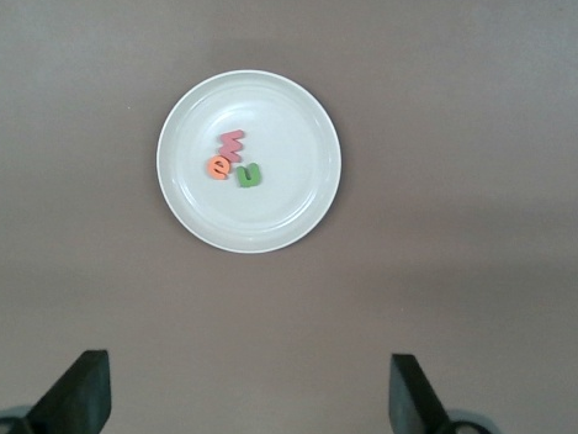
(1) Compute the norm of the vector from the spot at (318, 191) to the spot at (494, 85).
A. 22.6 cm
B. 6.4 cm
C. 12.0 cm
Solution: A.
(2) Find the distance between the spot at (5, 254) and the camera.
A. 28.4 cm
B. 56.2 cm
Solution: B.
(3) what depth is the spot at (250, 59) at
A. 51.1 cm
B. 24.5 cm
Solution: A.
